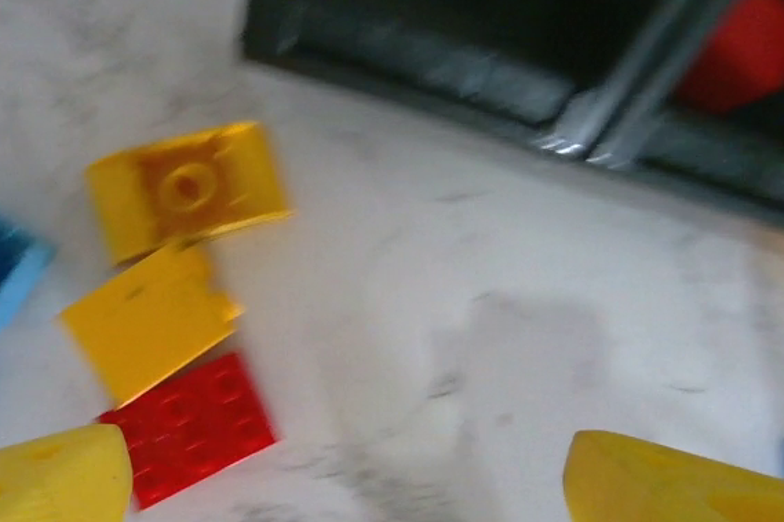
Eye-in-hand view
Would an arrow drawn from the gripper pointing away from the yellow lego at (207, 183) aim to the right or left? right
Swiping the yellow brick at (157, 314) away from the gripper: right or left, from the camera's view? left
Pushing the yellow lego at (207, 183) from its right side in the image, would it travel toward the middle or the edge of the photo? the edge
